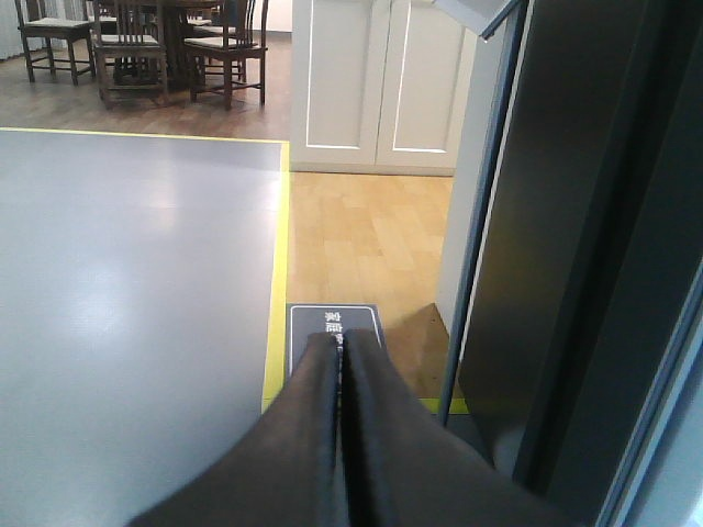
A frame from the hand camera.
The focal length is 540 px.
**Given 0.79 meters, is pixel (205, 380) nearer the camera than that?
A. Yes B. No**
B.

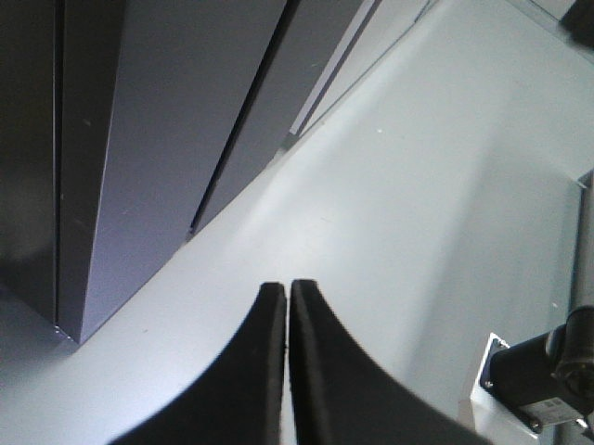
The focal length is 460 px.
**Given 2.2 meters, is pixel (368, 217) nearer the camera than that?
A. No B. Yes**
B.

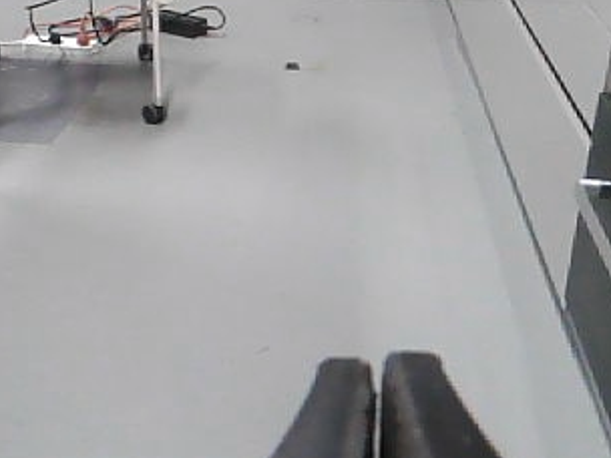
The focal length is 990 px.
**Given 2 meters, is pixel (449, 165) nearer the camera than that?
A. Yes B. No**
B.

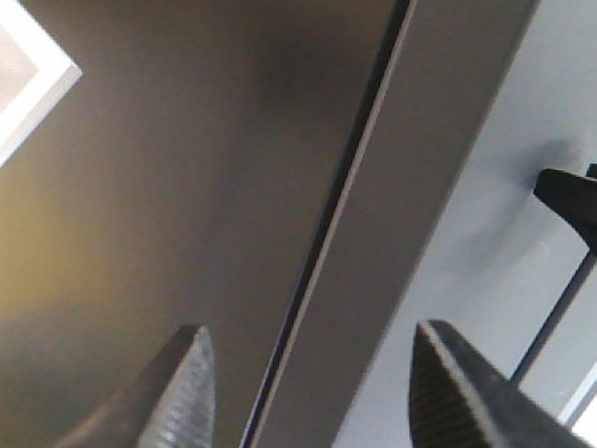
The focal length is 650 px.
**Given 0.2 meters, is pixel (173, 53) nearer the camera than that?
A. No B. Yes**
A.

